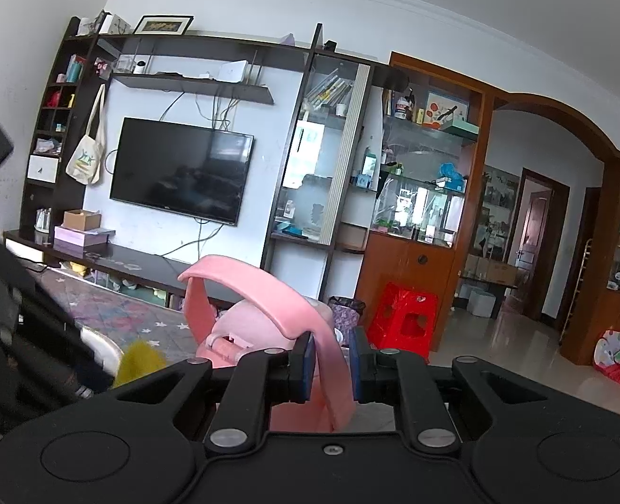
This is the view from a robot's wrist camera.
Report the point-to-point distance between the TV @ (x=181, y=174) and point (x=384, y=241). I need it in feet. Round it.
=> 5
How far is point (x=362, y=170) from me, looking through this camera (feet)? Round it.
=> 7
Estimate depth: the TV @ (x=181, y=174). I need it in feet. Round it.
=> 8
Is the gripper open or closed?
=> Open, at least partly
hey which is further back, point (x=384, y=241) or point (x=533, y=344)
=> point (x=533, y=344)
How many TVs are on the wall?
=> Just one
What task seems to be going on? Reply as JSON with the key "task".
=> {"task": "reaching for or handling a pink object with a curved handle"}
